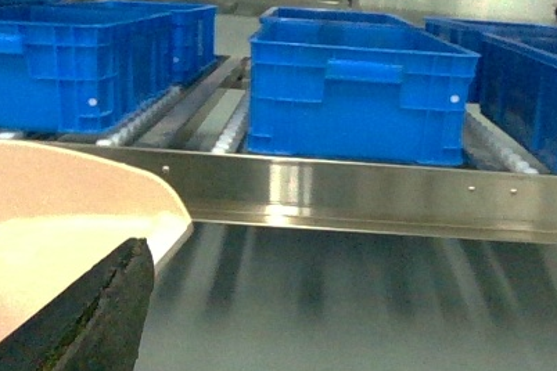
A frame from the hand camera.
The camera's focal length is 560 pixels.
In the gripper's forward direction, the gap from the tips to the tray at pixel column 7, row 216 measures 19.6 cm.
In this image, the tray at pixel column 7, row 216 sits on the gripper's left.
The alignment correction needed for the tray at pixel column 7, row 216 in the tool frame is 19.9 cm to the left and 14.3 cm down.
